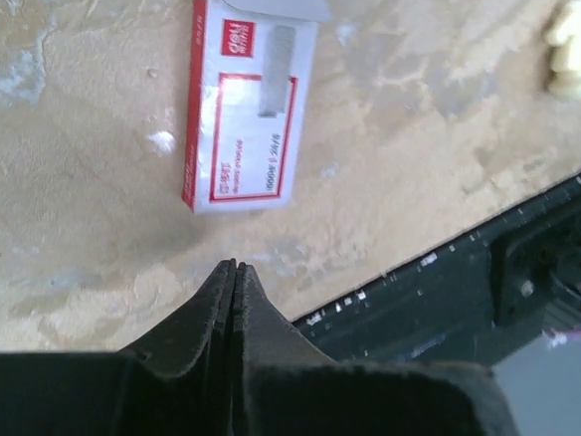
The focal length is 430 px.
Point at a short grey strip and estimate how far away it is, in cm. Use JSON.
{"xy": [279, 70], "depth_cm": 13.5}
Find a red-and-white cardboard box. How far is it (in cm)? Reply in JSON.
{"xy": [249, 97], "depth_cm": 13.5}
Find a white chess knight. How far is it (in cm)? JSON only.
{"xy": [572, 48], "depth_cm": 19.3}
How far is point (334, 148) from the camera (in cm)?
17.5
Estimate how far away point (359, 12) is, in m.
0.15
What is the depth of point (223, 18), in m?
0.12
